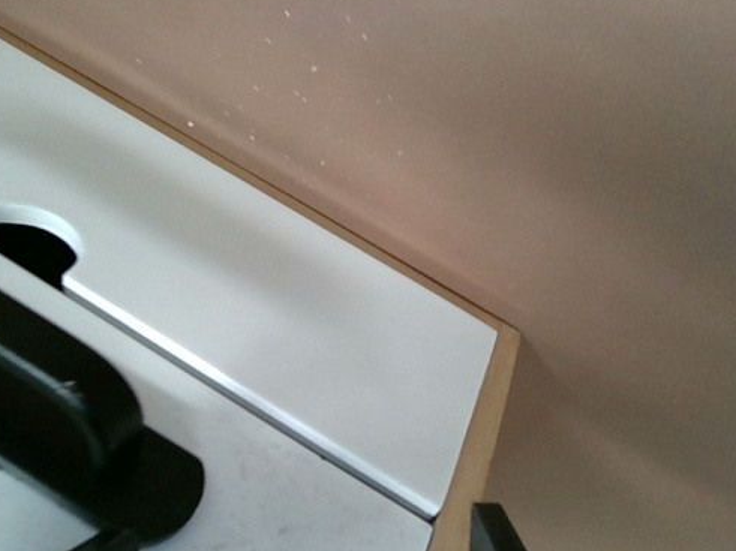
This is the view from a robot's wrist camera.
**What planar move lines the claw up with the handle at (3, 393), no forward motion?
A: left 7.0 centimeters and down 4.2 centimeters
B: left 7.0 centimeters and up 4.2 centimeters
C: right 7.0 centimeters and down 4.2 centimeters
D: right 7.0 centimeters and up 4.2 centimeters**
B

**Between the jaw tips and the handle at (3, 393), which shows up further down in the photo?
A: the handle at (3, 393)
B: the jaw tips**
B

